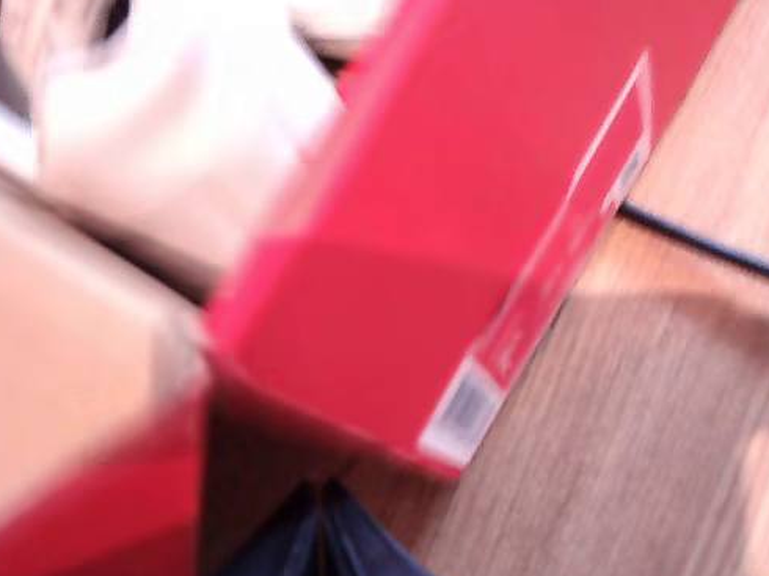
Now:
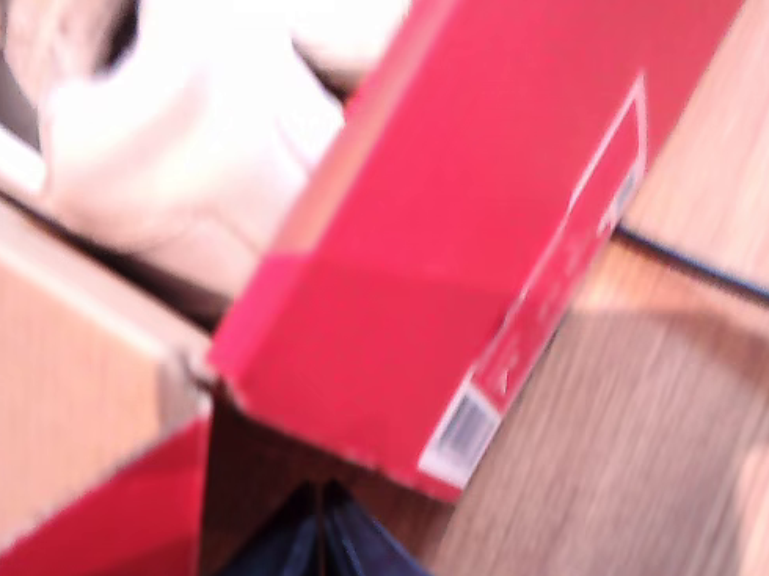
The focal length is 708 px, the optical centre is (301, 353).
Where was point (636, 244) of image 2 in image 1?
[641, 222]
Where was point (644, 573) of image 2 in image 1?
[649, 549]
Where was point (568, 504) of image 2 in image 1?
[573, 480]
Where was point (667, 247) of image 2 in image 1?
[673, 225]
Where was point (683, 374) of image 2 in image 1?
[690, 350]
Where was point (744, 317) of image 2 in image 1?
[752, 293]
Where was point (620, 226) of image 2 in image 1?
[625, 205]
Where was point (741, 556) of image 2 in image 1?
[748, 531]
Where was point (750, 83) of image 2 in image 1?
[758, 62]
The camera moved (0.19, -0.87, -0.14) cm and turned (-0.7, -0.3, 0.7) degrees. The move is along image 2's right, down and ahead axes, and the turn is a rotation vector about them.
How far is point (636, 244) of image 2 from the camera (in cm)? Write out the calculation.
In image 1: (641, 222)
Lens distortion: small
Corrected for the turn = (641, 222) rotated by (0.7, 0.3, -0.7) degrees = (645, 208)
Disparity in y = 208 - 244 = -36 px
Pixels from centre = 208 - 353 = -145 px
Depth = (focal length * move down - pixels from centre * move ahead) / disparity = (708 * (-0.87) - (-145) * (-0.14)) / (-36) = (-615.96 - 20.3) / (-36) = -636.26 / (-36) = 17.7 cm
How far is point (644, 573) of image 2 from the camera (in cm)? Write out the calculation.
In image 1: (649, 549)
Lens distortion: small
Corrected for the turn = (649, 549) rotated by (0.7, 0.3, -0.7) degrees = (655, 536)
Disparity in y = 536 - 573 = -37 px
Pixels from centre = 536 - 353 = 183 px
Depth = (focal length * move down - pixels from centre * move ahead) / disparity = (708 * (-0.87) - 183 * (-0.14)) / (-37) = (-615.96 - (-25.62)) / (-37) = -590.34 / (-37) = 16.0 cm
